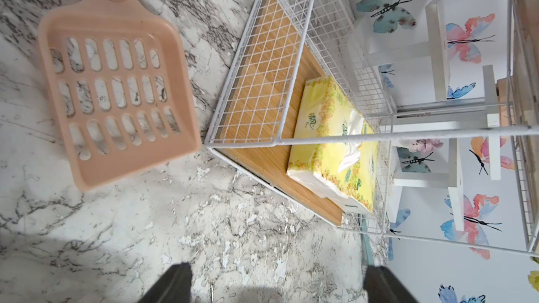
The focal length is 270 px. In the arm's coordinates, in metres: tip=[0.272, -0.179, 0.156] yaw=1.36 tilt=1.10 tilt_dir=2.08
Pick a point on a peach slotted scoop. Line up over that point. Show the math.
Peach slotted scoop: at (112, 51)
Where the gripper would land: (94, 230)
Gap right in the image ≈ -0.002 m
Gap up in the image ≈ 0.109 m
Image right, in the arm's axes = (cos(yaw), sin(yaw)) = (cos(1.36), sin(1.36)) = (0.209, 0.978)
Image up, in the arm's axes = (-sin(yaw), cos(yaw)) = (-0.978, 0.209)
Move = gap right × image right + gap up × image up = -0.002 × (0.209, 0.978) + 0.109 × (-0.978, 0.209) = (-0.107, 0.021) m
New position = tip + move = (0.272, -0.179) + (-0.107, 0.021) = (0.165, -0.158) m
Distance to move = √((-0.107)² + 0.021²) = 0.109 m
Lined up to begin with (within 0.02 m)? 0.109 ≥ 0.02, so no
